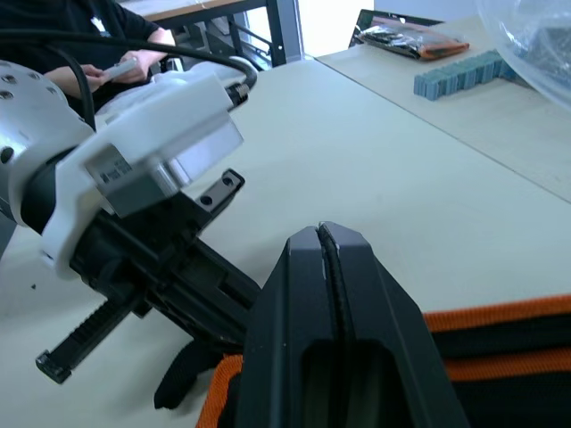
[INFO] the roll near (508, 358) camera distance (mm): 132
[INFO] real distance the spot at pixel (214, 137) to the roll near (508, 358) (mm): 136
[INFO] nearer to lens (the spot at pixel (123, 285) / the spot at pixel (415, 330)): spot at pixel (415, 330)
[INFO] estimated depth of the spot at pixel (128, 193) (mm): 118
